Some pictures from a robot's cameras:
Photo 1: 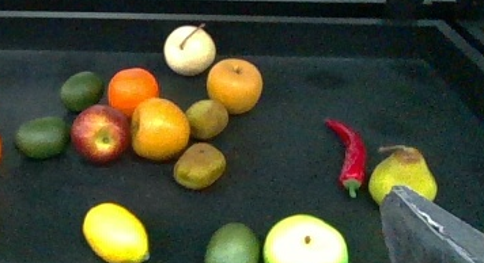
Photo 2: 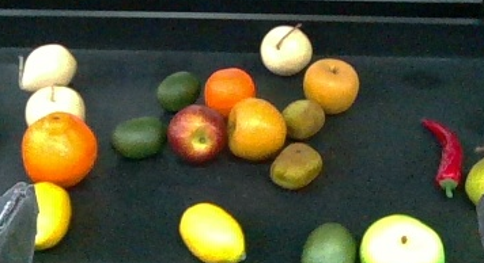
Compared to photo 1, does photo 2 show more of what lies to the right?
no
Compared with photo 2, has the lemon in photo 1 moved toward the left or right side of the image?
left
